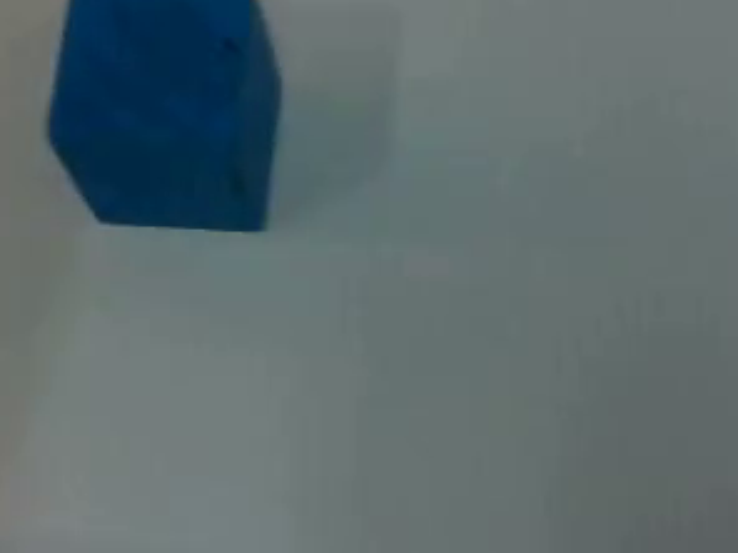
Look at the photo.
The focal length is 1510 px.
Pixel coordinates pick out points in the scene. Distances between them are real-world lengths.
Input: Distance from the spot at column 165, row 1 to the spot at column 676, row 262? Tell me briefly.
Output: That's roughly 15.3 centimetres.
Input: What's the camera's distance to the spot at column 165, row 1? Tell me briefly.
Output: Roughly 40.6 centimetres.
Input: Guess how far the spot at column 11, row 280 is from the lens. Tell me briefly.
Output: Around 43.0 centimetres.
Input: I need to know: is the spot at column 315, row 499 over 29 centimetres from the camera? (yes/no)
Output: yes
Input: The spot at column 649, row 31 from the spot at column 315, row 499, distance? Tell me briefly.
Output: I get 16.8 centimetres.
